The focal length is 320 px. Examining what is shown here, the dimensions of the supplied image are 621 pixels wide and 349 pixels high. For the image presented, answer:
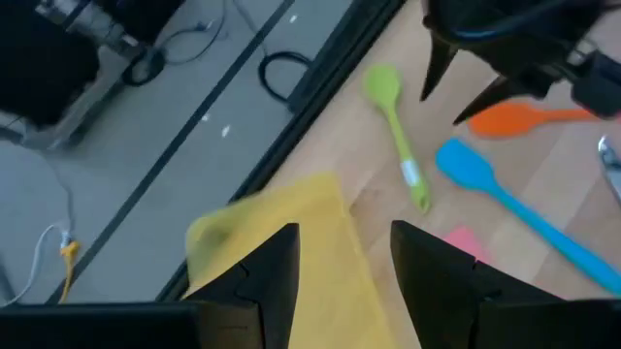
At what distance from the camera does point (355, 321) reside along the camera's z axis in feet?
1.091

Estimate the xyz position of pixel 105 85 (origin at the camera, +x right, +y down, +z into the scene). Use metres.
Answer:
(-1.284, -0.567, 1.923)

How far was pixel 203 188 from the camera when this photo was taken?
152.4 cm

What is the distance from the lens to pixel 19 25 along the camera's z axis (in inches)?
62.06

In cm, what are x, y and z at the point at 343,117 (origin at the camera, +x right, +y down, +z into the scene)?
(4.1, -7.9, 41.6)

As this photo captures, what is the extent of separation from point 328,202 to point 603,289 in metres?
0.270

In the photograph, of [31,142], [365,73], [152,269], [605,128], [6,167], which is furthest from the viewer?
[6,167]

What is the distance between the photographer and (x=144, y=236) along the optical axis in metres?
1.556

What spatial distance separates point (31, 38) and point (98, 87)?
36.4cm

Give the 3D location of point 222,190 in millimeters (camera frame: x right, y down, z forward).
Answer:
(-426, 61, 1481)

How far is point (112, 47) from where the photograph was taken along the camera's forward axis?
1.927m

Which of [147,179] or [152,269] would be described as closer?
[152,269]

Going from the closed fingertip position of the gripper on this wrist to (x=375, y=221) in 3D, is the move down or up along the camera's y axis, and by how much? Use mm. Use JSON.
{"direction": "down", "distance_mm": 31}

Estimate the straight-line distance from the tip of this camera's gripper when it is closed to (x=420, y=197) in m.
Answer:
0.258

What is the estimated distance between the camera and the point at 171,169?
163.9 cm

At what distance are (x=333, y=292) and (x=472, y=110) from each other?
0.233m

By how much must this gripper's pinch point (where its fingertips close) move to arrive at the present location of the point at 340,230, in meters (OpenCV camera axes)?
(0.022, 0.043, 0.261)

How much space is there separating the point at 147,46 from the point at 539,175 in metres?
2.306

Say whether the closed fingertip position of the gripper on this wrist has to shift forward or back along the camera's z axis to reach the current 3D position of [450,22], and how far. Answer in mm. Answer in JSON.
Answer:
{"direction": "forward", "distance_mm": 99}

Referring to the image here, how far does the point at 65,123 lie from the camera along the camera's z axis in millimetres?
1902

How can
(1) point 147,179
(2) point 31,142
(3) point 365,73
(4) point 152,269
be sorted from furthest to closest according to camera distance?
(2) point 31,142, (1) point 147,179, (4) point 152,269, (3) point 365,73

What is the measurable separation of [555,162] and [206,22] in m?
2.088

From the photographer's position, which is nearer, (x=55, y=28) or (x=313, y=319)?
(x=313, y=319)

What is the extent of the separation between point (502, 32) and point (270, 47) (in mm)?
1671

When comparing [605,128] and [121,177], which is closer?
[605,128]

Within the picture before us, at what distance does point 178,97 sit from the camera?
1.800m

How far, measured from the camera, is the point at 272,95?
1502 millimetres
